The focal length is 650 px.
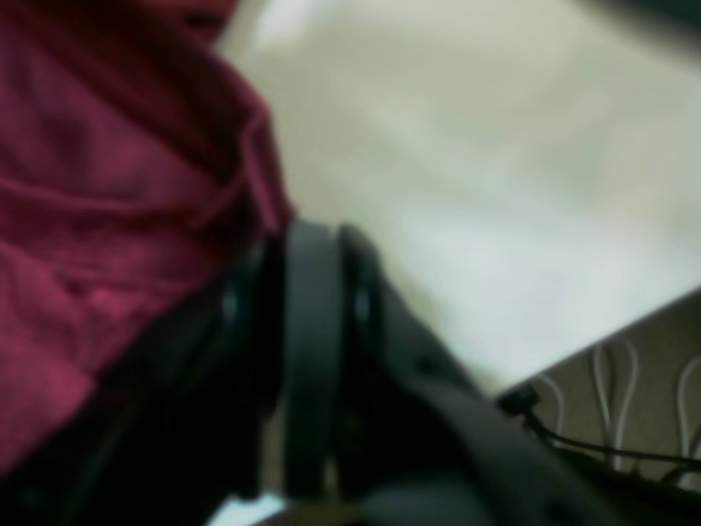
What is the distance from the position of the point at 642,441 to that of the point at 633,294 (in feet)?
2.601

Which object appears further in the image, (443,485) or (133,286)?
(133,286)

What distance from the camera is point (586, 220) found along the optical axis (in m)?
0.145

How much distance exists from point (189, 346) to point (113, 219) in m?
0.062

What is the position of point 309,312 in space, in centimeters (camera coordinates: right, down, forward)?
(-0.7, 0.8, 9.8)

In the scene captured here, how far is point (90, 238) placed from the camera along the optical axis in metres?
0.140

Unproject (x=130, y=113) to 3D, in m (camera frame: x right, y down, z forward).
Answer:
(-0.049, -0.033, 0.143)

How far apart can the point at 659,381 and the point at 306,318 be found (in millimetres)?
862

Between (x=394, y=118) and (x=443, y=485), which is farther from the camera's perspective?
(x=394, y=118)

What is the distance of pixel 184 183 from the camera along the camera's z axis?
140mm

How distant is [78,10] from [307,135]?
0.057m

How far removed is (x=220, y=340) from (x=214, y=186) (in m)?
0.057

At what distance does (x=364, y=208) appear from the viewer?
0.488 feet

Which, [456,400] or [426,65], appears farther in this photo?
[426,65]

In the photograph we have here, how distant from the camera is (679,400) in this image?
2.773 feet

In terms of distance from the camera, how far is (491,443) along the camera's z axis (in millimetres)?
73

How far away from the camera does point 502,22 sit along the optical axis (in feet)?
0.504

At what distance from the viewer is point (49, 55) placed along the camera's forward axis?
0.472 ft

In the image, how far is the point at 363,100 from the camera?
0.154 metres

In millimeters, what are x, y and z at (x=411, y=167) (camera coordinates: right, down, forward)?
(13, -21, 150)

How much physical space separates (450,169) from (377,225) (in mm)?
20
